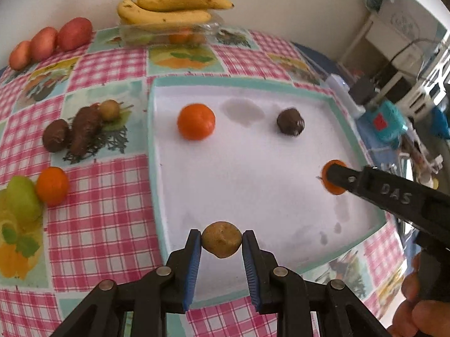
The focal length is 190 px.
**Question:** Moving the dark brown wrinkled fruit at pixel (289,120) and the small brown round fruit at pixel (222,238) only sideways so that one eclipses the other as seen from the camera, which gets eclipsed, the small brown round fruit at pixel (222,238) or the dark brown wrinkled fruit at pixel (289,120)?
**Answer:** the dark brown wrinkled fruit

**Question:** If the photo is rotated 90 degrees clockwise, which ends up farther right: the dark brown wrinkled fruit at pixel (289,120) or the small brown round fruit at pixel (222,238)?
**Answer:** the dark brown wrinkled fruit

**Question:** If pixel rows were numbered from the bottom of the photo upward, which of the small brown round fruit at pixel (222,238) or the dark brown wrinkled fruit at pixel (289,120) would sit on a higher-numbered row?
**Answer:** the dark brown wrinkled fruit

